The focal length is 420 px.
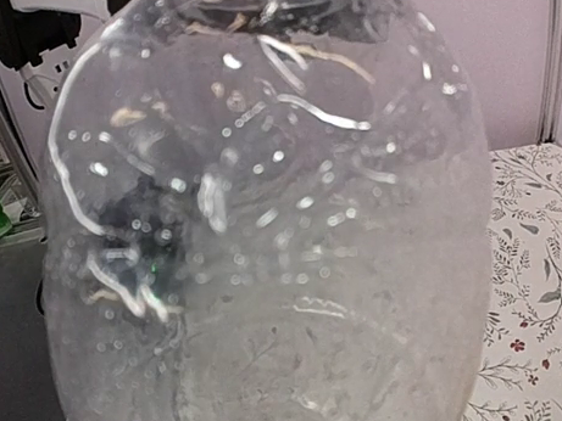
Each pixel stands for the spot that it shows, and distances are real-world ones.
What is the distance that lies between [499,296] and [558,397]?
0.148 metres

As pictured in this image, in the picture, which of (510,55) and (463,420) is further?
(510,55)

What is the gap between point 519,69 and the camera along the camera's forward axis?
2.210 ft

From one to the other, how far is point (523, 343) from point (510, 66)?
20.72 inches

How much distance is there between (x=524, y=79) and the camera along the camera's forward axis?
0.685 meters

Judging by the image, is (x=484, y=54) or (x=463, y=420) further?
(x=484, y=54)

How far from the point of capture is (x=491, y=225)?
0.548 meters

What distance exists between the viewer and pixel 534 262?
478mm

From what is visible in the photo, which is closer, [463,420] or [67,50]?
[463,420]

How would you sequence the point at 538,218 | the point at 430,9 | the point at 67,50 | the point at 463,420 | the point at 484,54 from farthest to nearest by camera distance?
the point at 484,54 → the point at 430,9 → the point at 538,218 → the point at 67,50 → the point at 463,420

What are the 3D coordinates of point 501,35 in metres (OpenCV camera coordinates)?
(0.398, -0.317, 0.634)

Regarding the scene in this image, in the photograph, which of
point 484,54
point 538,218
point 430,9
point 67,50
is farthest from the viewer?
point 484,54

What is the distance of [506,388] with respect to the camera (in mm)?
352

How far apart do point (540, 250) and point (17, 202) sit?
1.035 metres

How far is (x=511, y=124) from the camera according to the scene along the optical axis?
2.419ft

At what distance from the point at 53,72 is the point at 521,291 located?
59.5 cm

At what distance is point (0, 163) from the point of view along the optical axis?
1045 millimetres

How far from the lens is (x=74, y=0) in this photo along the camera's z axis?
27.4 cm

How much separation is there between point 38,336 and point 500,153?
828 mm

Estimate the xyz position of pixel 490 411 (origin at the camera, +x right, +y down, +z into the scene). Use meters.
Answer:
(0.208, 0.193, 0.337)

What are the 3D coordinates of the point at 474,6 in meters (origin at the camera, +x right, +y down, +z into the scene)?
(0.333, -0.351, 0.603)

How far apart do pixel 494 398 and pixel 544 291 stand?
0.554 ft

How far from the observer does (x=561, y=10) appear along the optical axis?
0.580m
